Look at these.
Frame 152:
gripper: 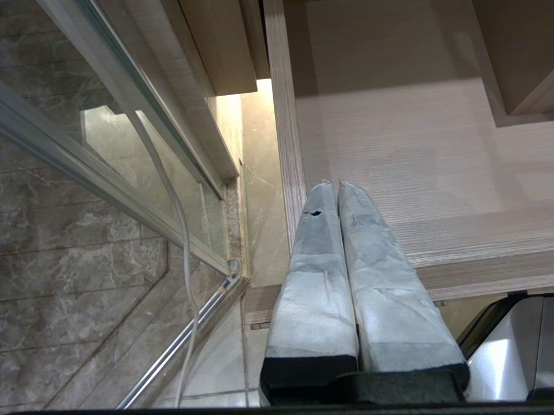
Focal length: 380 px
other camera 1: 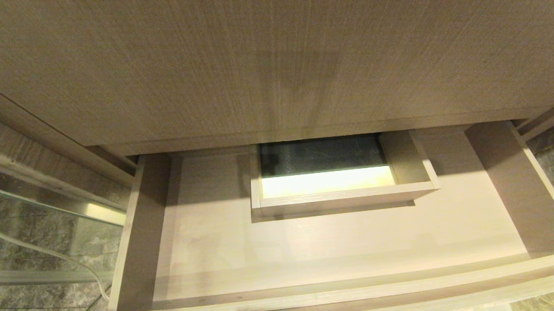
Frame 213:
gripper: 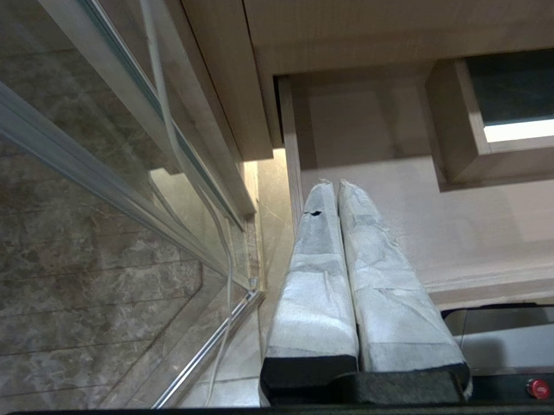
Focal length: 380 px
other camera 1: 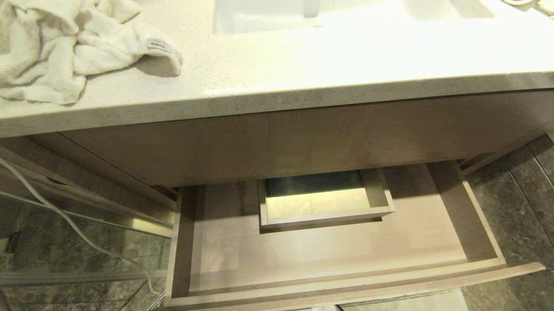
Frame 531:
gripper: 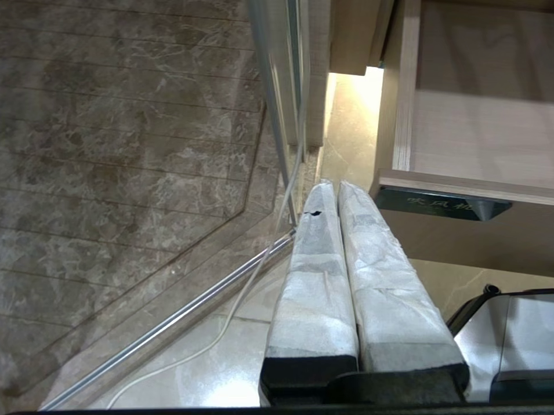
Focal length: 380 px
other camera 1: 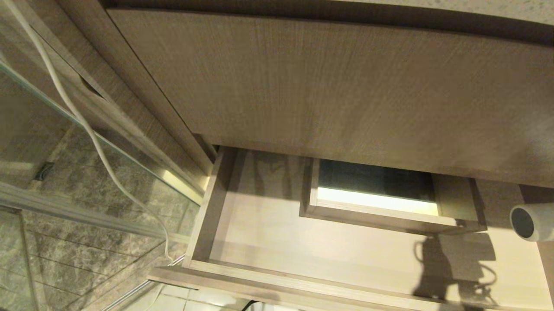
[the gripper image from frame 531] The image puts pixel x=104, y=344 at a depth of 66.6cm.
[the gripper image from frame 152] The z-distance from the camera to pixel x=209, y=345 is 60.5cm.
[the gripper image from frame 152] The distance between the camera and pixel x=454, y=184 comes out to 40.2cm.
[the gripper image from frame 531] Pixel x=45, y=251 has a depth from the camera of 72.9cm.
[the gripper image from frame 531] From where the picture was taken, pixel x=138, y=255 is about 71.1cm away.
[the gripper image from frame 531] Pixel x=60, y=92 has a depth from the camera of 85.1cm.
